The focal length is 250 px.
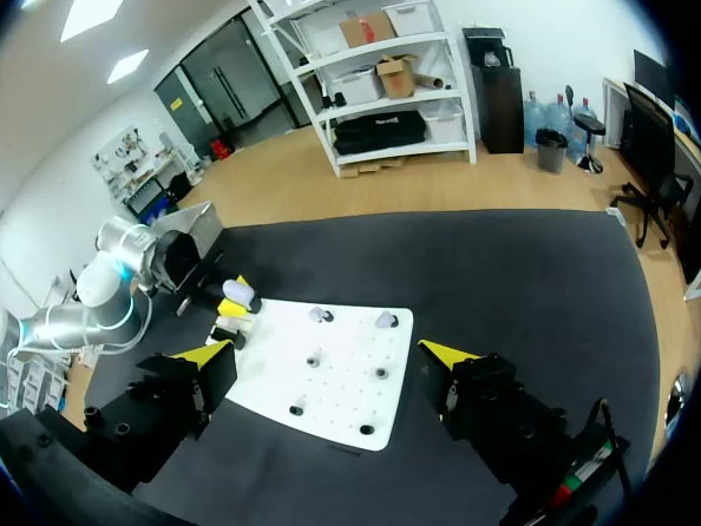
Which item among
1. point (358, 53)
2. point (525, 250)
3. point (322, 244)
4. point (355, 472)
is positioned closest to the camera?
point (355, 472)

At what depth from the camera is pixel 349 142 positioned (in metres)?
1.868

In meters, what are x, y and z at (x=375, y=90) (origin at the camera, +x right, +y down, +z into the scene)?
(0.190, -1.159, 1.385)

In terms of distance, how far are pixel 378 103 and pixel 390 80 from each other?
0.211 meters

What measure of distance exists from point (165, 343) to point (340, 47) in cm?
199.9

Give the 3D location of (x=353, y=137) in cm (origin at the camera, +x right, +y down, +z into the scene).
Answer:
(3.6, -101.7, 184.7)

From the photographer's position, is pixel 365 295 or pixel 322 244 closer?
pixel 365 295

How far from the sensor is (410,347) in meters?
0.254

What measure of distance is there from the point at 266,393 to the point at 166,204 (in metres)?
4.350

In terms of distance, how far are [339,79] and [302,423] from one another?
1852mm

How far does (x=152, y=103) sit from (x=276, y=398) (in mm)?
5498

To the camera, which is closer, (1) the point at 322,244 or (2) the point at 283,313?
(2) the point at 283,313

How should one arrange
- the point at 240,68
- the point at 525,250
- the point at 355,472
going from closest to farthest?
the point at 355,472 < the point at 525,250 < the point at 240,68

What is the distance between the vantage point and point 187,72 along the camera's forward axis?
264.9 cm

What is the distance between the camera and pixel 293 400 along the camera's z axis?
24.5cm

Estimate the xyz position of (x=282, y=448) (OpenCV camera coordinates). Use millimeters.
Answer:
(-71, 208, 214)

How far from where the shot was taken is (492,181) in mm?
1447

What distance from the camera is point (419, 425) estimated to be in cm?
19.7

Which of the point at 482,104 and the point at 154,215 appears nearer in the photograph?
the point at 482,104

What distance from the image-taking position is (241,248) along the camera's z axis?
1.605 feet

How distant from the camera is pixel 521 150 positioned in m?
1.499

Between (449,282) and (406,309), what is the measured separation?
6.4cm

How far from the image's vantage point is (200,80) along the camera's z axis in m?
2.815
